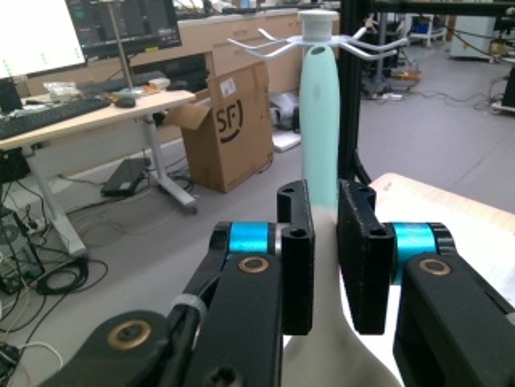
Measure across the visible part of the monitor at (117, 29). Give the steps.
Real span ≈ 45.8 cm
Opposite edges: (76, 29), (177, 29)
Span in pixels = 177 - 76 = 101 px
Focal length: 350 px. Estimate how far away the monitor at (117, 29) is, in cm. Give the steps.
Depth = focal length × real span / span in pixels = 350 × 45.8 / 101 = 158.7 cm
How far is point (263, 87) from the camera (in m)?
2.183
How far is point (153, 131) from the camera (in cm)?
198.4
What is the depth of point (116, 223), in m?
1.864
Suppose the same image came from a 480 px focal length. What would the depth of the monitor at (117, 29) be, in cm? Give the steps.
Depth = focal length × real span / span in pixels = 480 × 45.8 / 101 = 217.7 cm
